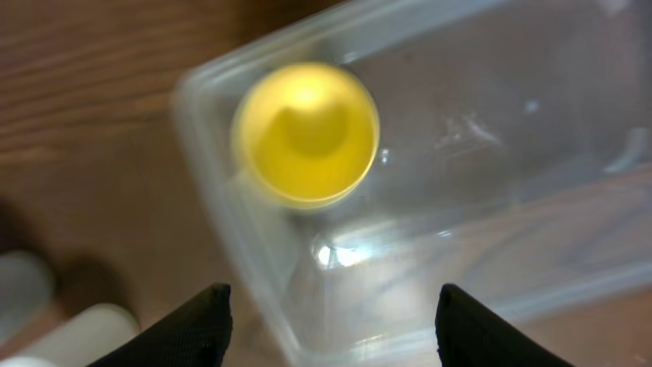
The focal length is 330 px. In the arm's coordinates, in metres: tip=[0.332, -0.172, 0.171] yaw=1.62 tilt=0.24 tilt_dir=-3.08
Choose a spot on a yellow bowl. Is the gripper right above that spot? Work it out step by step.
Yellow bowl: at (313, 169)
Where the gripper would land: (327, 181)
Gap right in the picture ≈ -0.008 m
Gap up in the picture ≈ 0.024 m
Picture right, in the arm's axes = (cos(yaw), sin(yaw)) = (cos(1.62), sin(1.62)) = (-0.049, 0.999)
Picture up, in the arm's axes = (-sin(yaw), cos(yaw)) = (-0.999, -0.049)
Move = gap right × picture right + gap up × picture up = -0.008 × (-0.049, 0.999) + 0.024 × (-0.999, -0.049) = (-0.024, -0.009) m
Goal = tip + move = (0.332, -0.172) + (-0.024, -0.009) = (0.308, -0.181) m
Length of the move = √((-0.024)² + (-0.009)²) = 0.026 m
Lined up (within 0.02 m)? 0.026 ≥ 0.02, so no
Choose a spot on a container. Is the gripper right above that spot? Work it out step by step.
Container: at (499, 203)
Where the gripper would land: (327, 181)
Gap right in the picture ≈ 0.142 m
Gap up in the picture ≈ -0.016 m
Picture right, in the arm's axes = (cos(yaw), sin(yaw)) = (cos(1.62), sin(1.62)) = (-0.049, 0.999)
Picture up, in the arm's axes = (-sin(yaw), cos(yaw)) = (-0.999, -0.049)
Move = gap right × picture right + gap up × picture up = 0.142 × (-0.049, 0.999) + (-0.016) × (-0.999, -0.049) = (0.009, 0.143) m
Goal = tip + move = (0.332, -0.172) + (0.009, 0.143) = (0.341, -0.029) m
Length of the move = √(0.009² + 0.143²) = 0.143 m
Lined up (within 0.02 m)? 0.143 ≥ 0.02, so no
